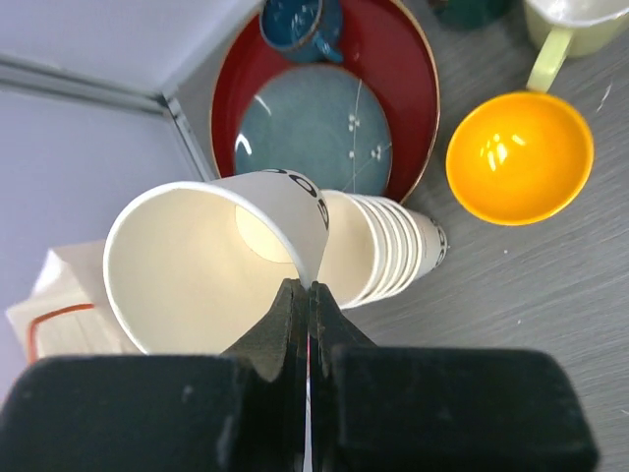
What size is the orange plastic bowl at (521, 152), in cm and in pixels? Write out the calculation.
Physical size ≈ 11.0 cm
Edges: (520, 92), (520, 224)
Size in the image = 224 − 92 = 132 px
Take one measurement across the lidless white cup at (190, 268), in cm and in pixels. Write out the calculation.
Physical size ≈ 8.6 cm
Edges: (104, 280), (322, 251)
Size in the image = √((322 − 104)² + (280 − 251)²) = 220 px
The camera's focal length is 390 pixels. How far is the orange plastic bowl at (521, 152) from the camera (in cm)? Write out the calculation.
Depth = focal length × physical size ÷ size in the image = 390 × 11.0 ÷ 132 = 32.5 cm
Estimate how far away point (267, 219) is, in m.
0.130
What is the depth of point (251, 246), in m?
0.221
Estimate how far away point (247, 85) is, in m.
0.511
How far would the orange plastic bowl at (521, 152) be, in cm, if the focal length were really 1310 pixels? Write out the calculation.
Depth = focal length × physical size ÷ size in the image = 1310 × 11.0 ÷ 132 = 109.2 cm
